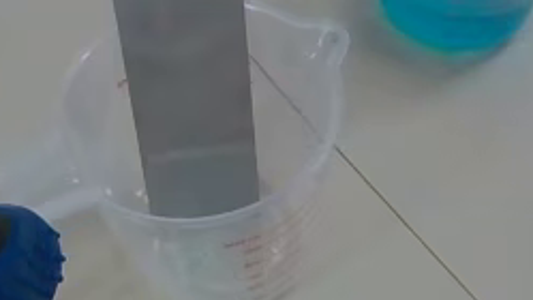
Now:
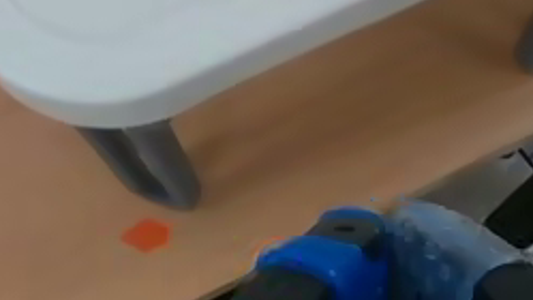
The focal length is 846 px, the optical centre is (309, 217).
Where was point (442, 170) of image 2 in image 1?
out of view
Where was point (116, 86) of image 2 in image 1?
out of view
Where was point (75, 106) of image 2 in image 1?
out of view
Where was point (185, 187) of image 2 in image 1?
out of view
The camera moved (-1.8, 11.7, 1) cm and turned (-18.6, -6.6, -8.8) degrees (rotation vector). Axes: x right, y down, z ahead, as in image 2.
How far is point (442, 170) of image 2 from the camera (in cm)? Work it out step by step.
Match in image 1: out of view, so can't triangulate
Depth by eye: about 50.5 cm
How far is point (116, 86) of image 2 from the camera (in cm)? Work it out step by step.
Match in image 1: out of view, so can't triangulate
Depth by eye: about 28.2 cm
